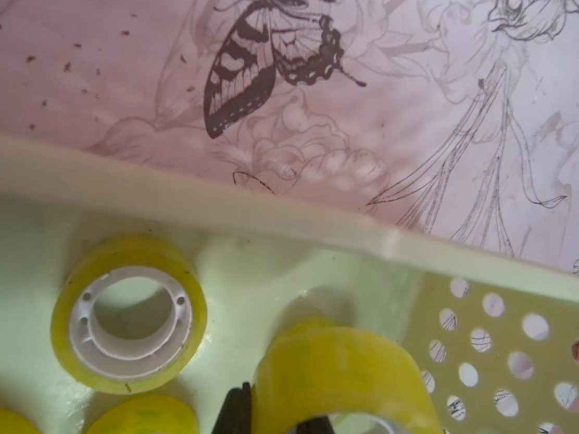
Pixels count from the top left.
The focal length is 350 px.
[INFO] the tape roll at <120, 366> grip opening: 4.4 centimeters
